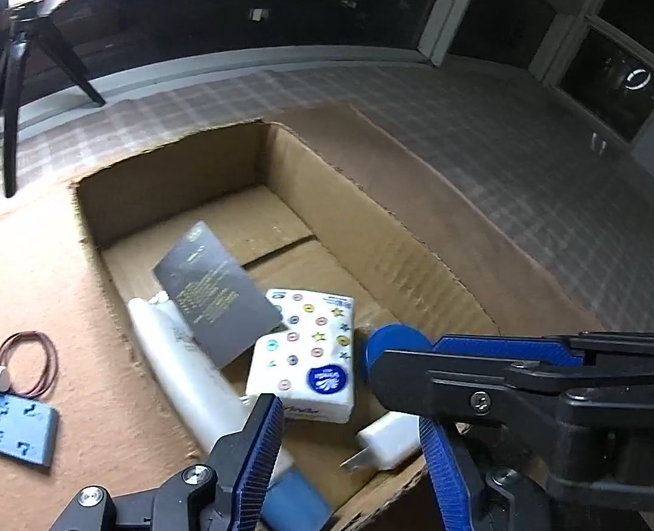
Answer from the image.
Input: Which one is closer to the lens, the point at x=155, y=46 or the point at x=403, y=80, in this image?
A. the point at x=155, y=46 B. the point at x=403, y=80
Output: A
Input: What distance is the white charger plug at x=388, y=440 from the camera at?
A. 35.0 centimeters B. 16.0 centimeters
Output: B
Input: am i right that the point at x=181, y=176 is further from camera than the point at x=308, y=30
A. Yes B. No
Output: B
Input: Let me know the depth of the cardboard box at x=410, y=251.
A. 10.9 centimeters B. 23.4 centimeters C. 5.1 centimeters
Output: B
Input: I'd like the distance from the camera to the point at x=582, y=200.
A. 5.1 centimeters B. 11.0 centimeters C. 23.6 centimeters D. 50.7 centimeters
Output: D
